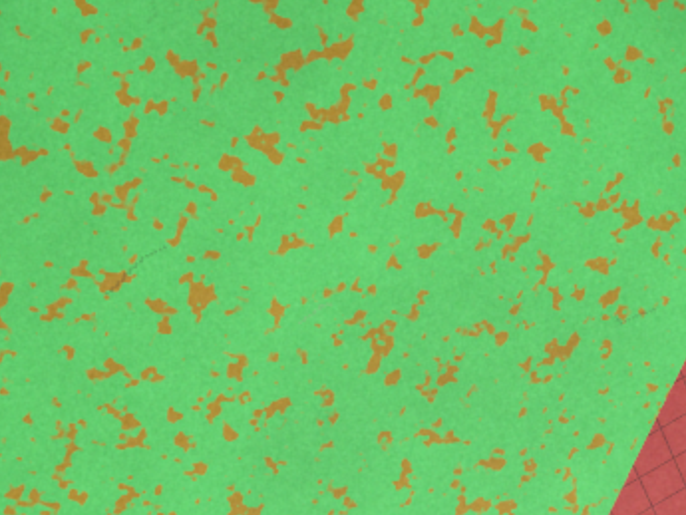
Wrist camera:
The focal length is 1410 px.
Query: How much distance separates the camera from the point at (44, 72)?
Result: ~11.2 inches.
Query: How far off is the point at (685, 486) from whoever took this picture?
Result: ~14.3 inches.
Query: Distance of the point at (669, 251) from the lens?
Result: ~13.2 inches.
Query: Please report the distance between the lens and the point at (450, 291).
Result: ~12.8 inches.
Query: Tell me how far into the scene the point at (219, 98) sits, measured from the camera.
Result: ~11.6 inches.
